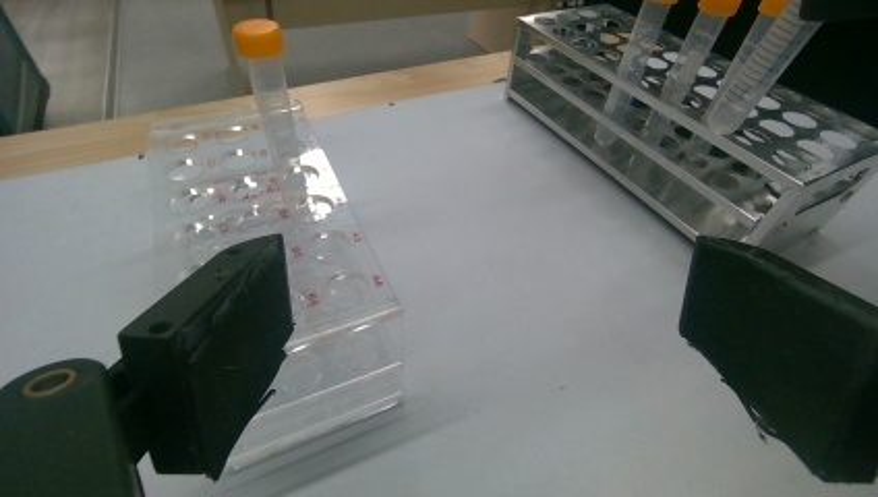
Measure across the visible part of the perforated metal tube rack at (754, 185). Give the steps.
True span ~ 25.2 cm
Edges: (514, 58), (839, 209)
Span in pixels = sqrt((839 - 514)**2 + (209 - 58)**2) = 358 px
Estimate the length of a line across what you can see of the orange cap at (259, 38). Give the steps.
True span ~ 2.0 cm
Edges: (235, 38), (282, 38)
Span in pixels = 282 - 235 = 47 px
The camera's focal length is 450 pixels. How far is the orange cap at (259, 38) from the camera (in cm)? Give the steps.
Distance = focal length * true span / span in pixels = 450 * 2.0 / 47 = 19.1 cm
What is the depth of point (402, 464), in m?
0.189
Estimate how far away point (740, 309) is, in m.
0.081
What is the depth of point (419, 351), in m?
0.228
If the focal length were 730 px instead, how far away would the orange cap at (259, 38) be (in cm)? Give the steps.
Distance = focal length * true span / span in pixels = 730 * 2.0 / 47 = 31.1 cm
